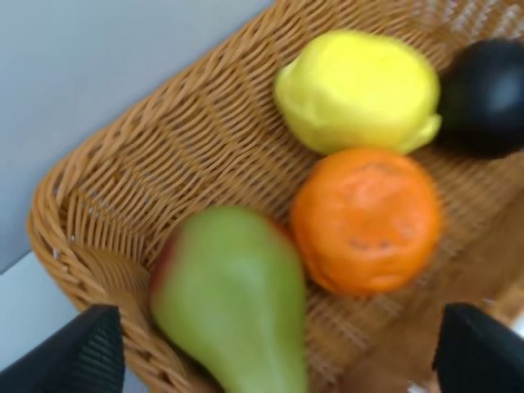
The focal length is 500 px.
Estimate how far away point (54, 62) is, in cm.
19.6
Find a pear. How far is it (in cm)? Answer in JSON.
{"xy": [228, 292], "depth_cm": 20.0}
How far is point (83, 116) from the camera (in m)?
0.228
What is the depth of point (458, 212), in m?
0.274
